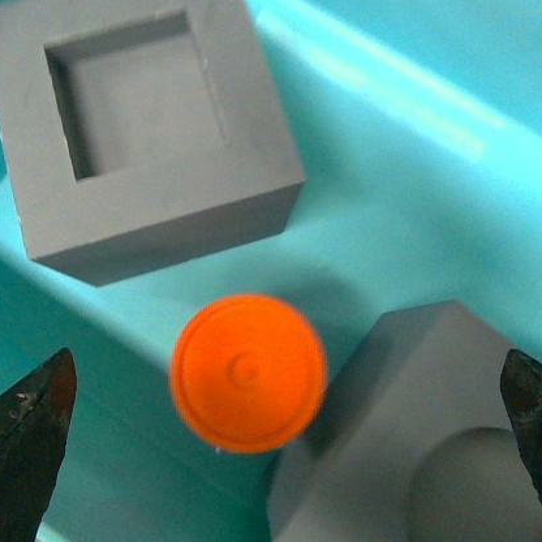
Prompt: To point the jaws dead-on at the recessed cube at (151, 155), how much should they move horizontally and vertically in the gripper frame (centimeters)?
Response: 3.6 centimeters to the left, 1.0 centimeters up

Prompt: Going 20 centimeters along the direction the fingers point: short of the recessed cube at (151, 155) still? Answer yes or no.
Response: no

